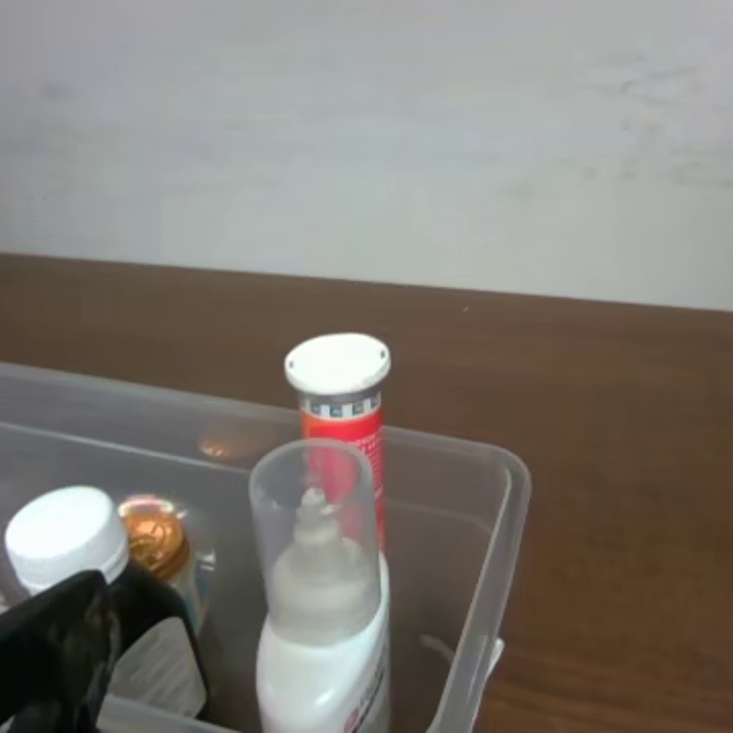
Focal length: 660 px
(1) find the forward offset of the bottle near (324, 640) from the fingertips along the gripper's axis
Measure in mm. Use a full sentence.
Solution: Looking down the gripper's axis, the fingertips are behind the bottle near (324, 640) by 52 millimeters.
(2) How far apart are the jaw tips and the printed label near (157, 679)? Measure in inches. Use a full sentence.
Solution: From the fingertips, the distance to the printed label near (157, 679) comes to 6.9 inches.
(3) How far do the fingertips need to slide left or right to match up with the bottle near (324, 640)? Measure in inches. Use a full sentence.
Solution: Seen from the wrist camera, the bottle near (324, 640) is offset from the fingertips by 1.1 inches left.
